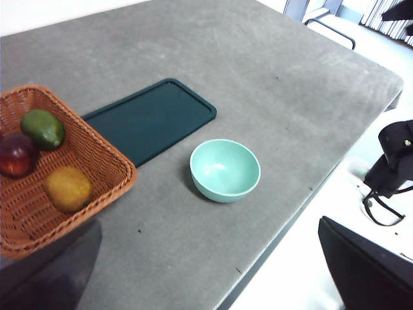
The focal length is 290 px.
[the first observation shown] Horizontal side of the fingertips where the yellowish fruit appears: left
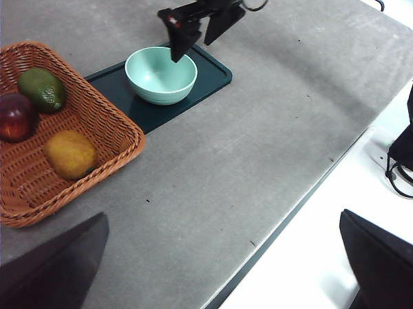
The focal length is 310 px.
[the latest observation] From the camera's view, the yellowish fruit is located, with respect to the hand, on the left.
